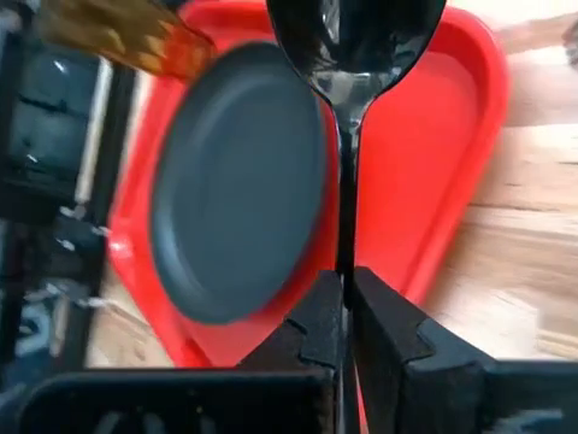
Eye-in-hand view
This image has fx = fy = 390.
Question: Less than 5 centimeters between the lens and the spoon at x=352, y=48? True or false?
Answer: False.

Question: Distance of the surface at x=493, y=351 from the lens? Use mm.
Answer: About 209 millimeters from the camera.

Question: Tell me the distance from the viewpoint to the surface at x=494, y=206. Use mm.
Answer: Maybe 219 millimeters.

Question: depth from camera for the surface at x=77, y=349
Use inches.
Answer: Roughly 24 inches.

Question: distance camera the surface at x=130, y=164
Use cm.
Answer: Around 54 centimeters.

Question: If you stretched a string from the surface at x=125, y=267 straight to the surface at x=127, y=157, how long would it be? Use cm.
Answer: 19 centimeters or so.

